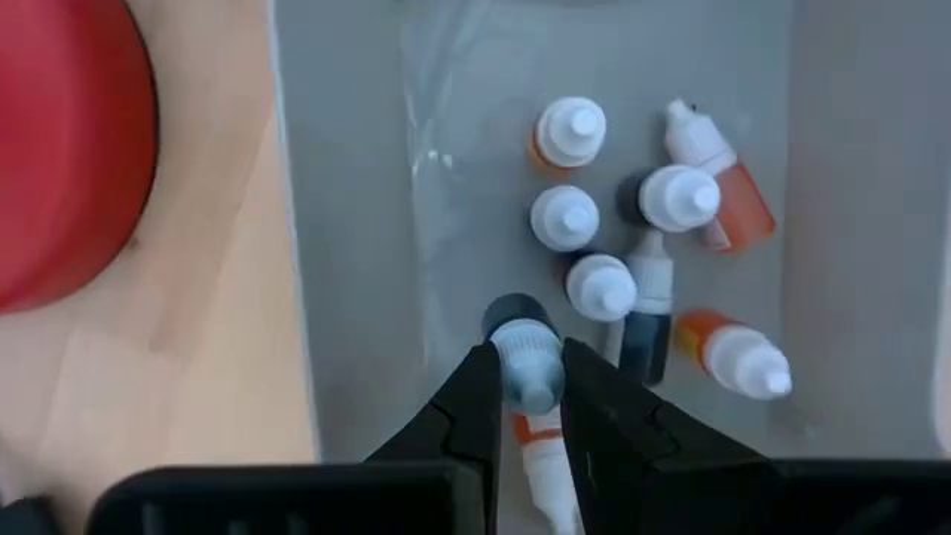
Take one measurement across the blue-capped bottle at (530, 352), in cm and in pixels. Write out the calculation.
Actual span ≈ 1.3 cm
Opposite edges: (501, 362), (560, 344)
Span in pixels = sqrt((560 - 501)^2 + (362 - 344)^2) = 62 px
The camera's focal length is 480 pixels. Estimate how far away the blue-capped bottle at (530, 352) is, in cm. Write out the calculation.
Distance = focal length * actual span / span in pixels = 480 * 1.3 / 62 = 10.1 cm
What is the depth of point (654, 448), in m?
0.061
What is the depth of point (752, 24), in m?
0.151
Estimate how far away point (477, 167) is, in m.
0.159
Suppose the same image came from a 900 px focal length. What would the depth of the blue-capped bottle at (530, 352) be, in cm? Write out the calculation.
Distance = focal length * actual span / span in pixels = 900 * 1.3 / 62 = 18.9 cm
